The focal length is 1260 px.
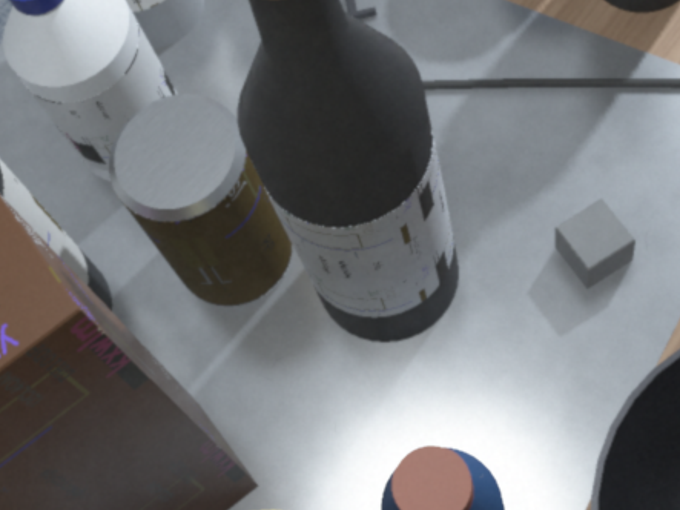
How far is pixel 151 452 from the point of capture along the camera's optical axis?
51.9 cm

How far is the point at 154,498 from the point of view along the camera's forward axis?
1.835ft

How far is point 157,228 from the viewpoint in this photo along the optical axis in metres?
0.582

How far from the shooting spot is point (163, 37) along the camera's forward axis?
29.18 inches

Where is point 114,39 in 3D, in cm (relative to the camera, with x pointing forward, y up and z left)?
(61.7, 10.7, 11.2)

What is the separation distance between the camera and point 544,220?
0.668 meters

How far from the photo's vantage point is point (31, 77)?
0.618m

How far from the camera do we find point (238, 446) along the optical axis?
648mm

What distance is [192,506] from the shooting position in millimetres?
598

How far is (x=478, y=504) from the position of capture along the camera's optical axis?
495mm

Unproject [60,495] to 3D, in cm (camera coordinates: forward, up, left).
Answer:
(49.4, -9.4, 11.0)

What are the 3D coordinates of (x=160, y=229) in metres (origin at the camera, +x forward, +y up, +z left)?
(0.582, 0.012, 0.083)
